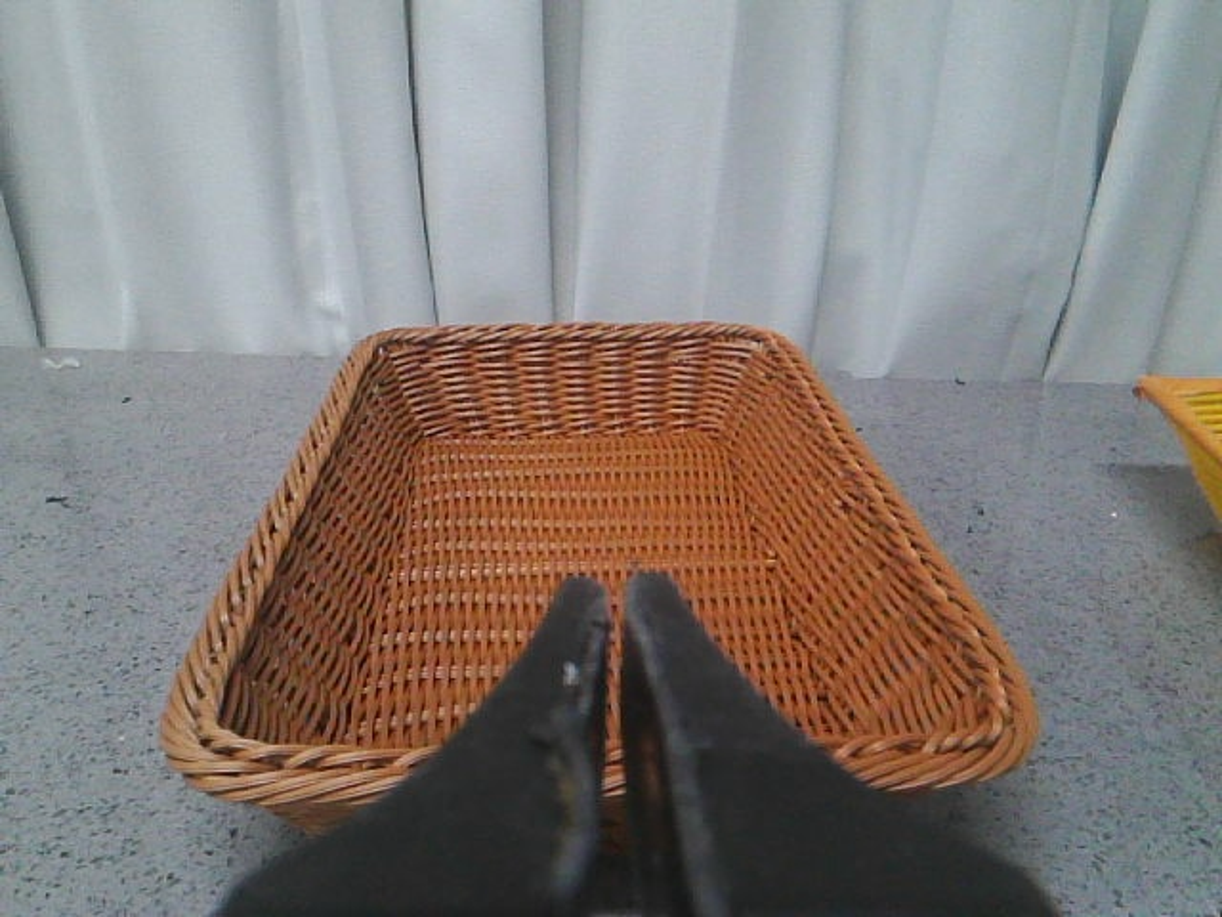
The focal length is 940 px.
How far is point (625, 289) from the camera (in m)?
0.647
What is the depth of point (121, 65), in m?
0.583
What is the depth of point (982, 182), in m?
0.589
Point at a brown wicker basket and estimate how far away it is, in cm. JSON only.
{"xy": [478, 467], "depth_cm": 49.3}
